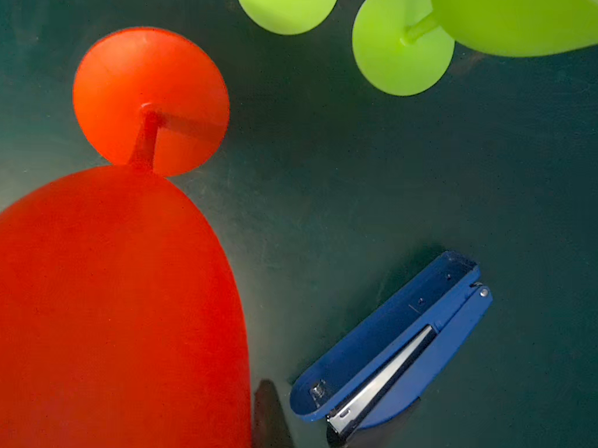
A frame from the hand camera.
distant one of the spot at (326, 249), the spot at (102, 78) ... The spot at (326, 249).
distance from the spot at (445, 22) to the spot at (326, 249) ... 15.6 cm.
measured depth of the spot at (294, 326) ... 29.8 cm.
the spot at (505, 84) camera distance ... 30.5 cm.
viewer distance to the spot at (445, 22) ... 19.2 cm.
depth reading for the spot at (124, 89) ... 13.7 cm.
